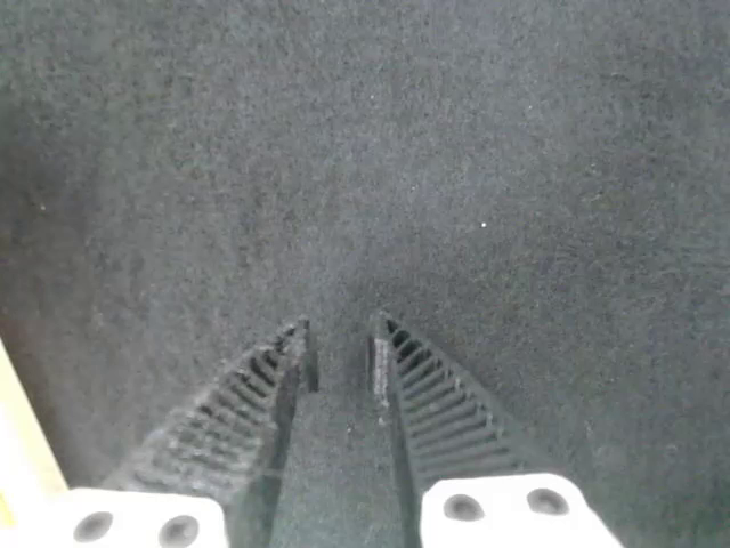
> What's the spatial distance between pixel (230, 169) and pixel (525, 177)? (Unit: centimeters)
8.0 cm
> Give me the depth of pixel (443, 90). (Unit: centimeters)
14.0 cm
> Checking: how far is pixel (485, 226) from pixel (353, 33)? (Unit: centimeters)
6.3 cm
> If I'm looking through this camera, how far away is pixel (525, 177)? (Unit: centimeters)
14.1 cm
> Please tell me the depth of pixel (230, 169) as seen from the camera. (Unit: centimeters)
13.9 cm
